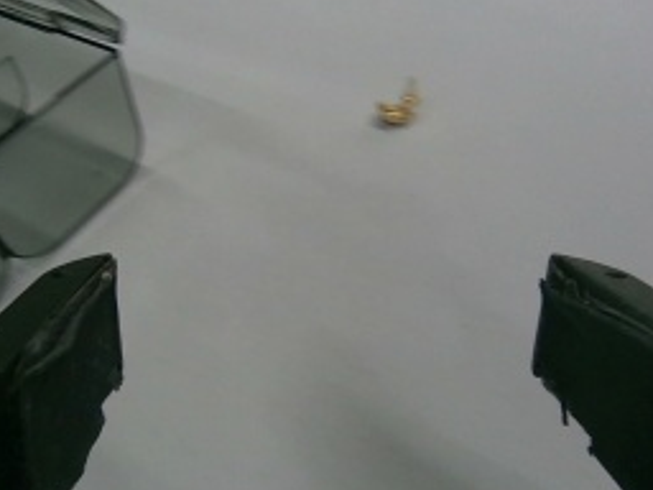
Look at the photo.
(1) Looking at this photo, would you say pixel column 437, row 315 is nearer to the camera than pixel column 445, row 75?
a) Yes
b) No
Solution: a) Yes
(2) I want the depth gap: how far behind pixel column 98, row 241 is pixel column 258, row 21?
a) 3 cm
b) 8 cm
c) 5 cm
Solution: b) 8 cm
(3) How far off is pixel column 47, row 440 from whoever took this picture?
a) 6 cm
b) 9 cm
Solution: a) 6 cm
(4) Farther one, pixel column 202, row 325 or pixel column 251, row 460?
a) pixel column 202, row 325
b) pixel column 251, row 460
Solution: a) pixel column 202, row 325
